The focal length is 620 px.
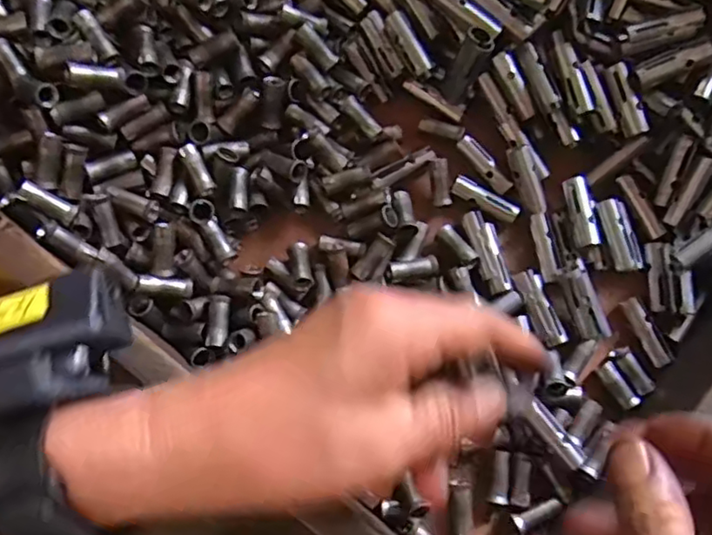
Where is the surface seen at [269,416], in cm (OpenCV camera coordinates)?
(-2.6, 4.6, 19.1)

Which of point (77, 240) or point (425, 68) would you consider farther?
point (425, 68)

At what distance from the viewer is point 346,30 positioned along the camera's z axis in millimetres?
330

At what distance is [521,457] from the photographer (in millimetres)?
306

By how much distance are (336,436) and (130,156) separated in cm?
19.0

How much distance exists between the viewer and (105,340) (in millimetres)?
213

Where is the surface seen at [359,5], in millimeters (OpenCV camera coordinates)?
(2, -140, 335)

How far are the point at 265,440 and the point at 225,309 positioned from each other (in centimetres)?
12.4

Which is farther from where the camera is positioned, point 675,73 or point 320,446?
point 675,73

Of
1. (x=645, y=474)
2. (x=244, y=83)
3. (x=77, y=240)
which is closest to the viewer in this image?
(x=645, y=474)

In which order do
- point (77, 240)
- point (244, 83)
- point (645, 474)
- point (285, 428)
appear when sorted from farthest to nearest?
point (244, 83) → point (77, 240) → point (645, 474) → point (285, 428)

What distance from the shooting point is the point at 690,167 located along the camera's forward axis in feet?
1.035

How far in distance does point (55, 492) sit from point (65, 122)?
0.175 metres

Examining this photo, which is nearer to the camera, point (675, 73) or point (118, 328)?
point (118, 328)

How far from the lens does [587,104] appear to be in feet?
1.037

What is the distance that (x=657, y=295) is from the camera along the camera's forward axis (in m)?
0.321

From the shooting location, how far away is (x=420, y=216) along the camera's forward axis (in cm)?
33.5

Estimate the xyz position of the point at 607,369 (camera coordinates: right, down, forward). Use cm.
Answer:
(12.7, 5.1, 31.4)

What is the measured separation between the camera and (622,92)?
1.028 ft

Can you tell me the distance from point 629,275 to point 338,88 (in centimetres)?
18.4

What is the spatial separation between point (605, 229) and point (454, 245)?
7.7cm

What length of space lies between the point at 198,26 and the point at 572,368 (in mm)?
258

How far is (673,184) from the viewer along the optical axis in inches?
12.64
